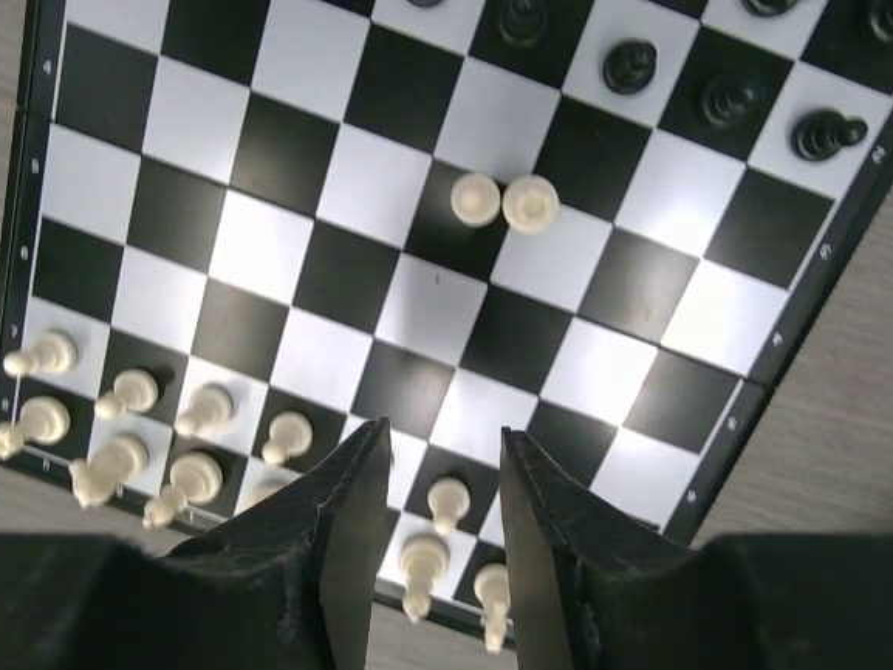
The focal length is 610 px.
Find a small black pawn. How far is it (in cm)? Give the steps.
Position in the image: (824, 132)
Edge pixels: (795, 148), (856, 117)
Size in pixels = √((856 − 795)² + (148 − 117)²) = 68 px
Physical size ≈ 1.9 cm
Distance = focal length × physical size / size in pixels = 610 × 1.9 / 68 = 17.0 cm
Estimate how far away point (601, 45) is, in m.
0.183
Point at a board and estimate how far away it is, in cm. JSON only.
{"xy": [236, 170], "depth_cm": 20.3}
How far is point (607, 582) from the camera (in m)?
0.048
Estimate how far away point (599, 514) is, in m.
0.090
